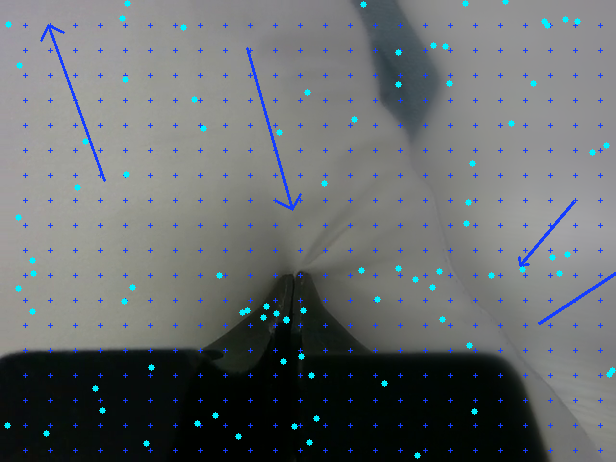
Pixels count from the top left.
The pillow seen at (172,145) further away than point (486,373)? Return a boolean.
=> true
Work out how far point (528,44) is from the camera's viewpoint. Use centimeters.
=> ~23.2 cm
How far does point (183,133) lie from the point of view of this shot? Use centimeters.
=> ~23.4 cm
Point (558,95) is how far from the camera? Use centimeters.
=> ~22.6 cm
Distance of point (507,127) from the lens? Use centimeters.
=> ~23.7 cm
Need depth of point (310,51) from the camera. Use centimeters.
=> ~21.2 cm
